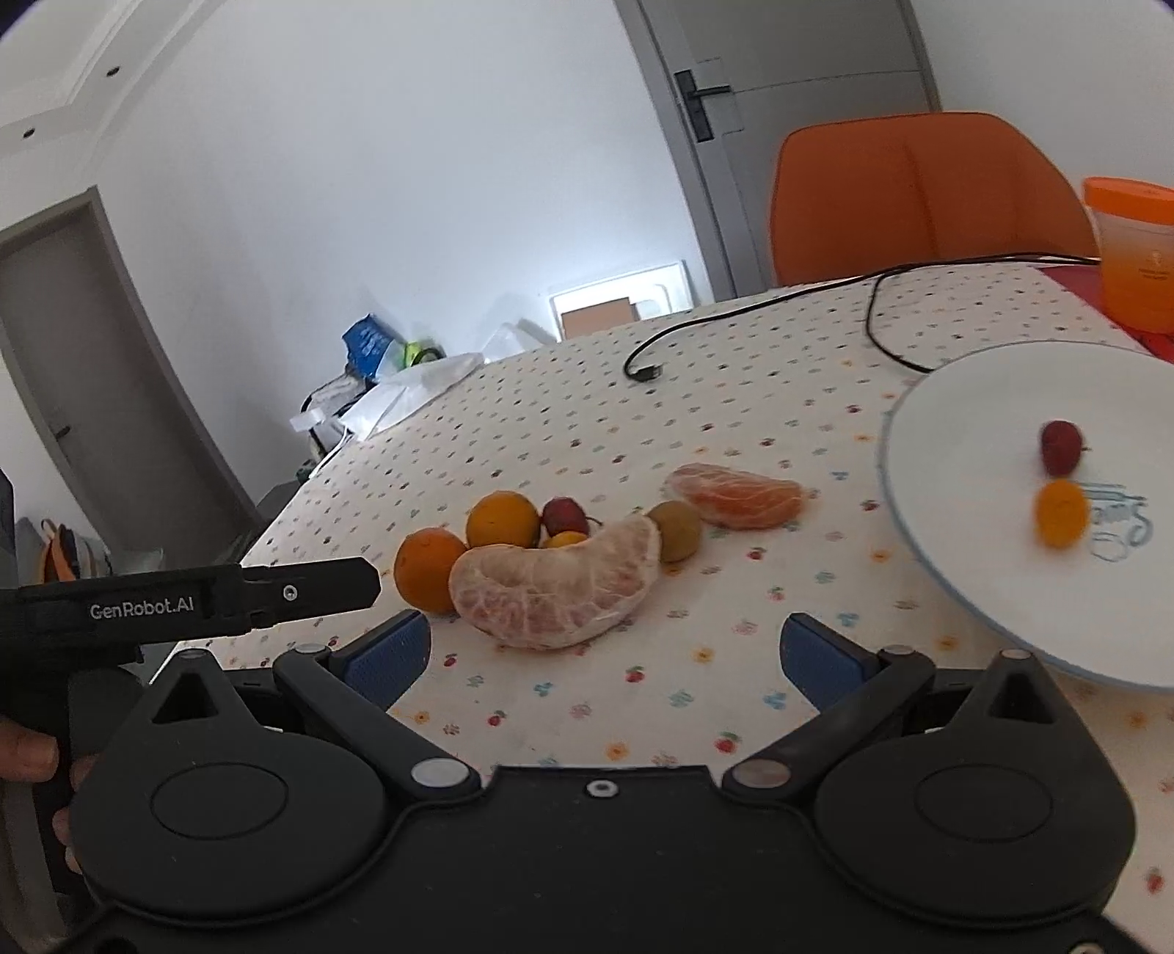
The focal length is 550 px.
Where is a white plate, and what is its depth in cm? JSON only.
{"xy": [963, 475], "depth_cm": 19.3}
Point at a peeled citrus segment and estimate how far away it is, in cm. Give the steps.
Location: (727, 498)
Edge pixels: (665, 484), (799, 513)
Size in pixels = √((799 - 665)² + (513 - 484)²) = 137 px
Real size ≈ 6.4 cm
Depth = focal length × real size / size in pixels = 550 × 6.4 / 137 = 25.7 cm
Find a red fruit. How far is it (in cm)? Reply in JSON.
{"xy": [1062, 442], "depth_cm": 17.1}
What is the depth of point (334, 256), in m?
1.804
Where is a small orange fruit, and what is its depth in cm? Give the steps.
Location: (503, 518)
Edge pixels: (467, 519), (539, 519)
Size in pixels = 539 - 467 = 72 px
Real size ≈ 3.5 cm
Depth = focal length × real size / size in pixels = 550 × 3.5 / 72 = 26.7 cm
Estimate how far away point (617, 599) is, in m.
0.212
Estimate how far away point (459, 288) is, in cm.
182.0
